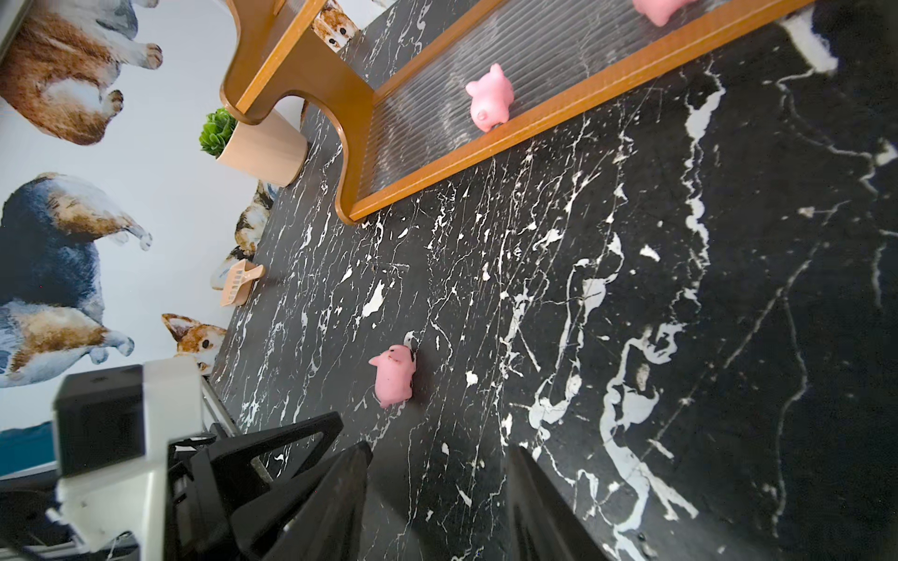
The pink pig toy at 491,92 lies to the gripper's right.
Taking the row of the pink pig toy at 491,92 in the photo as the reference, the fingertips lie below it.
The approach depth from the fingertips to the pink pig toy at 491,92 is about 21.8 centimeters.
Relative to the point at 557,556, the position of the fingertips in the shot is higher.
